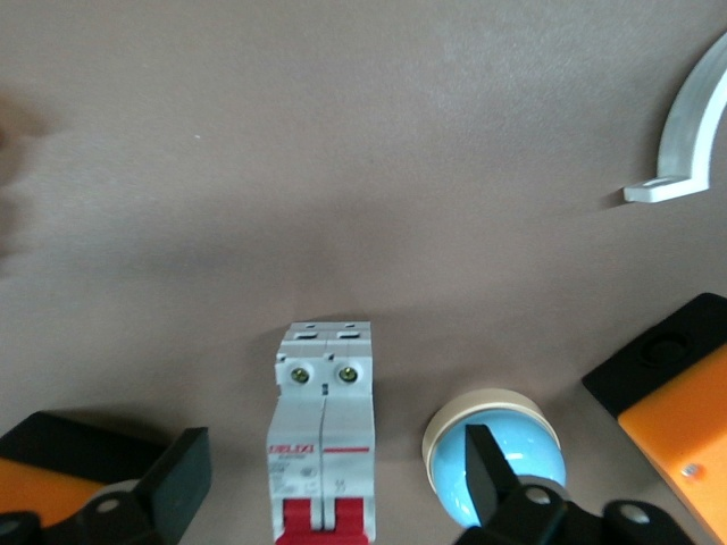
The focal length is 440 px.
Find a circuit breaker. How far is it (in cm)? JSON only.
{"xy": [322, 445], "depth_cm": 14.4}
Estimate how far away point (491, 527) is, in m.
0.088
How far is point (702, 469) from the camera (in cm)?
14.9
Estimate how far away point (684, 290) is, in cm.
19.8
